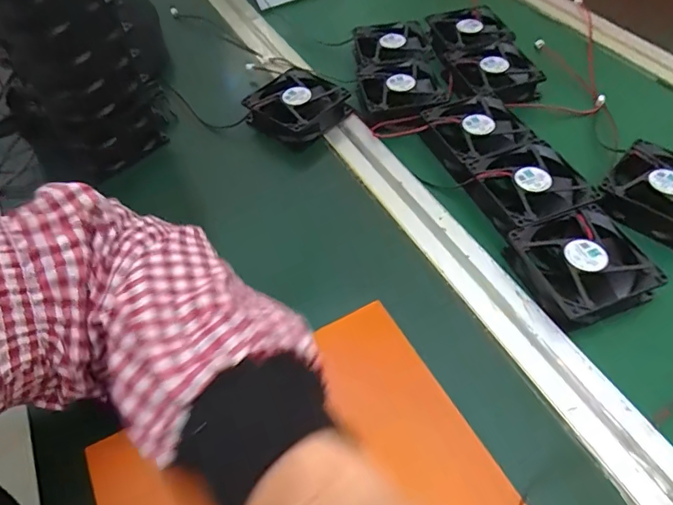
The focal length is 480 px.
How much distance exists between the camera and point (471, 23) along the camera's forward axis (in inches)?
21.35

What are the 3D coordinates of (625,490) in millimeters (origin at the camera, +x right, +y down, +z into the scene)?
(165, 136, 273)

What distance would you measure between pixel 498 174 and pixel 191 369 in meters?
0.306

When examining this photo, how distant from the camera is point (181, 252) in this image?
0.847 ft

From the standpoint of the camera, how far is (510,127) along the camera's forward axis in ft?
1.465

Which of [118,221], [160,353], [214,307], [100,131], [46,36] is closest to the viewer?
[160,353]

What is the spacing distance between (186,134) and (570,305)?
39.3 cm

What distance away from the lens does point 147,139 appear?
470 mm

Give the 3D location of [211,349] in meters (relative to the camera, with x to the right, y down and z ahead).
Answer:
(-0.055, 0.043, 0.211)

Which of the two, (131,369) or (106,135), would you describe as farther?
(106,135)

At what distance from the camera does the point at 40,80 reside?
432mm

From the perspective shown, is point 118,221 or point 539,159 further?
point 539,159

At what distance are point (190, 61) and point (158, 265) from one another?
0.541 meters

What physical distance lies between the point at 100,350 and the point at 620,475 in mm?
301

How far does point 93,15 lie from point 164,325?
0.298 m

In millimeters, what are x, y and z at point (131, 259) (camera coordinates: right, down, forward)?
(-108, 4, 251)

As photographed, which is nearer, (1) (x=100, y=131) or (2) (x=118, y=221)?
(2) (x=118, y=221)

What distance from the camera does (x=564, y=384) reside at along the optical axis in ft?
1.025

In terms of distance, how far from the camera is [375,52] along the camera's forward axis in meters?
0.519

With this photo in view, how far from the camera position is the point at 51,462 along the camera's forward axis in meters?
0.324

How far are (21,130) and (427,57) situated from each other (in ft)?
1.386

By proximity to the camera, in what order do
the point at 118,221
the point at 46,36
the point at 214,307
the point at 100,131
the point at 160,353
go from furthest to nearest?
the point at 100,131, the point at 46,36, the point at 118,221, the point at 214,307, the point at 160,353

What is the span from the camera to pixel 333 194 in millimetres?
643
